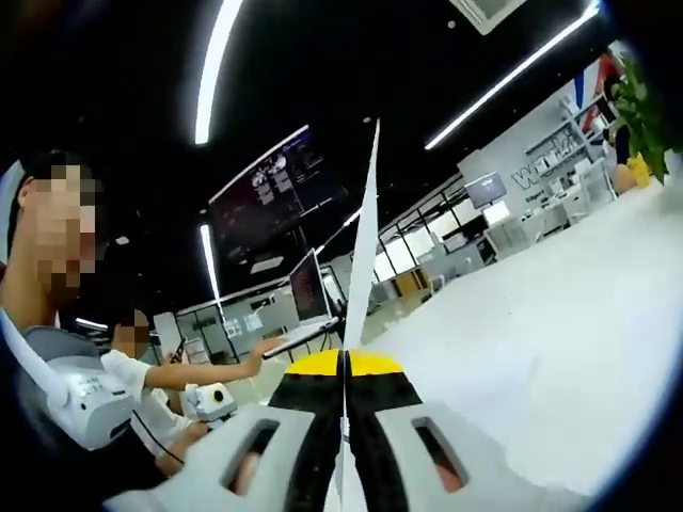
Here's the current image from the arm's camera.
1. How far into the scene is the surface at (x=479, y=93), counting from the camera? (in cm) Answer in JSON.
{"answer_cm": 229.9}
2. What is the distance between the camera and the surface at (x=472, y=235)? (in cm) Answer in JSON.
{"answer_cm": 443.2}
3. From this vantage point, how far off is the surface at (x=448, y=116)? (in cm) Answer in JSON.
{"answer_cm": 273.8}
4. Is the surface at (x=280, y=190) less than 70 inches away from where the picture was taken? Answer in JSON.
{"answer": true}
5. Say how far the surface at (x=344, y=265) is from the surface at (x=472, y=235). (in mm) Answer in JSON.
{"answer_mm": 3412}
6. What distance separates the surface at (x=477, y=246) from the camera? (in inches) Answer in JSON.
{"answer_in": 158.4}
